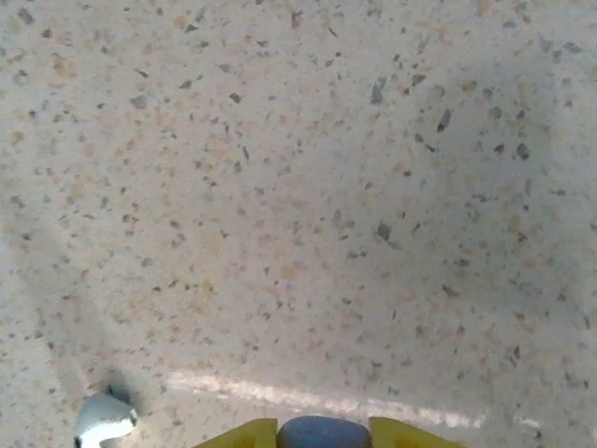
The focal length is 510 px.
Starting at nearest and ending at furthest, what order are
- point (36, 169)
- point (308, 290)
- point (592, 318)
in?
point (592, 318) → point (308, 290) → point (36, 169)

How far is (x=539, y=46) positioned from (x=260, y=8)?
6.2cm

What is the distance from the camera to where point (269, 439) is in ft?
0.258

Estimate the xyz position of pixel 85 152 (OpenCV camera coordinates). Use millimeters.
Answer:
(-59, -20, 143)

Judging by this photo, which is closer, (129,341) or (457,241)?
(457,241)

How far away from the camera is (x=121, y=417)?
147 mm

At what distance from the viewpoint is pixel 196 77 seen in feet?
0.422

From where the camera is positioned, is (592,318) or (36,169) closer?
(592,318)

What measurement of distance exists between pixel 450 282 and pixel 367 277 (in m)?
0.020

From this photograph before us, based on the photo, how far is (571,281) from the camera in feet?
0.355

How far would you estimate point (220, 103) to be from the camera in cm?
12.8

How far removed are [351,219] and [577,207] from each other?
0.163 ft

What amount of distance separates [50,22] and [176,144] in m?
0.048

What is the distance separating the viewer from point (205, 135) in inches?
5.14

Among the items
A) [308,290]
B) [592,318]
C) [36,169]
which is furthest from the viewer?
[36,169]

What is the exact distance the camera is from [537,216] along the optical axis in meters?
0.108

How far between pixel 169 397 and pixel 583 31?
141mm

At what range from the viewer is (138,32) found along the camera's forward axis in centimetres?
13.2

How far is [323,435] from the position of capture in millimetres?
80

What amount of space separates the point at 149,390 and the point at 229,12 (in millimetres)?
109

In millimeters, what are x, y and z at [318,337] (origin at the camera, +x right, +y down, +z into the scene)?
(5, 30, 130)

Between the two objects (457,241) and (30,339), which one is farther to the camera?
(30,339)

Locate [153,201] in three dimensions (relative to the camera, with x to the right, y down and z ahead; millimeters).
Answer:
(-39, -6, 139)
